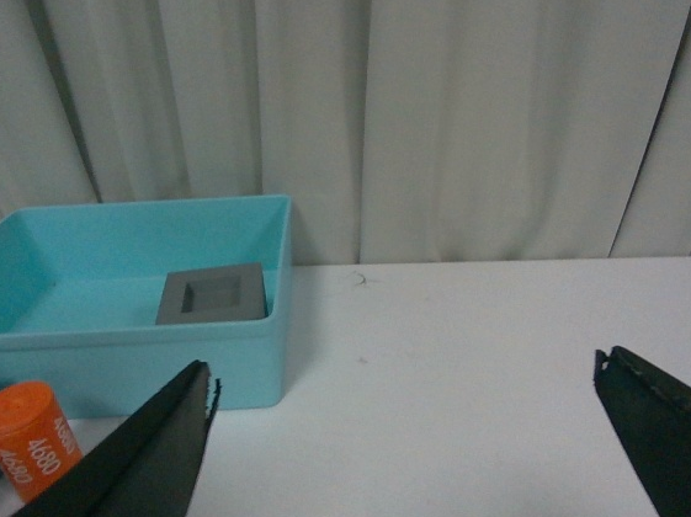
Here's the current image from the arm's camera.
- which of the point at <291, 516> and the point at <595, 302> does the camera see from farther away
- the point at <595, 302>
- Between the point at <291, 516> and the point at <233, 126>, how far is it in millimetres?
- approx. 376mm
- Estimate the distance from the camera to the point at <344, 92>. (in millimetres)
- approx. 508mm
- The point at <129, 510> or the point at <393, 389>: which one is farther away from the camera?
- the point at <393, 389>
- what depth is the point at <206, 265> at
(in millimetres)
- approx. 603mm
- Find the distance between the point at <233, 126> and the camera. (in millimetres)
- approx. 520mm
